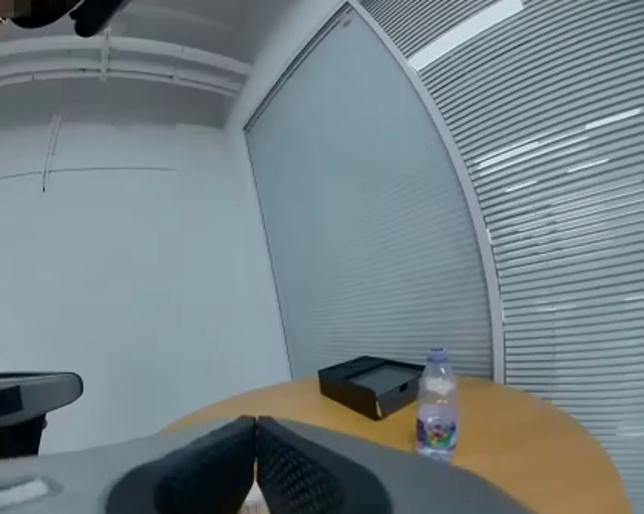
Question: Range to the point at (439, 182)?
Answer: roughly 79.4 centimetres

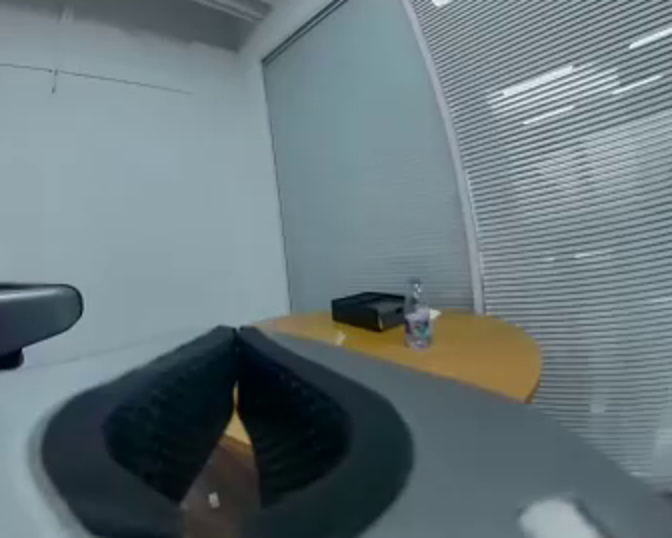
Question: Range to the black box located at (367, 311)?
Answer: roughly 111.9 centimetres

